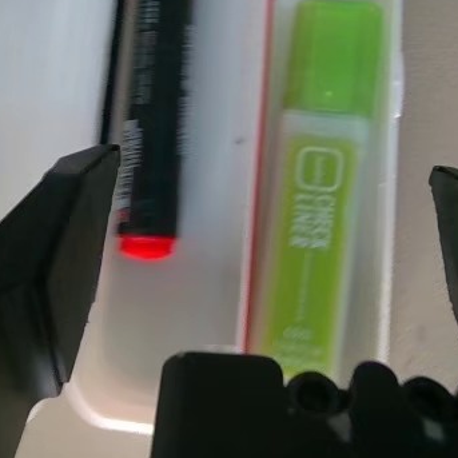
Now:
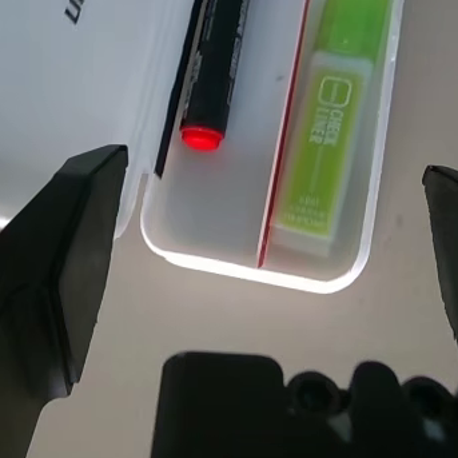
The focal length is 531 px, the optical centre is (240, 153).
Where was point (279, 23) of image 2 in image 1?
[232, 62]
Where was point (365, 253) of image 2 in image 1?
hidden
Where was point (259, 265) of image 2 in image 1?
hidden
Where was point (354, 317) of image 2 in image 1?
out of view
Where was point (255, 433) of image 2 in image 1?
on the gripper
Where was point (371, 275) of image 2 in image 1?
hidden
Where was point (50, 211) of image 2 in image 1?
on the gripper
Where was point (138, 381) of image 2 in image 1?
out of view
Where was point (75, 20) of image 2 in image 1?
out of view
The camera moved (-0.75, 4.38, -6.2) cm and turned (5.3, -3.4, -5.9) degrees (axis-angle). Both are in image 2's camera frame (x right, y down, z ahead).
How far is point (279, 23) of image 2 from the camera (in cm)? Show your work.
In image 1: (232, 62)
Lens distortion: small
Corrected for the turn = (232, 62) rotated by (-5.3, 3.4, 5.9) degrees = (270, 113)
Parallax in y = 113 - 23 = 90 px
Pixels from centre = 113 - 153 = -40 px
Depth = (focal length * move down - pixels from centre * move ahead) / parallax = (531 * 4.38 - (-40) * (-6.2)) / 90 = (2325.78 - 248) / 90 = 2077.78 / 90 = 23.1 cm
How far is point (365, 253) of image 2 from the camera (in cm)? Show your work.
In image 1: hidden, so can't triangulate
Estimated depth ~ 19.3 cm
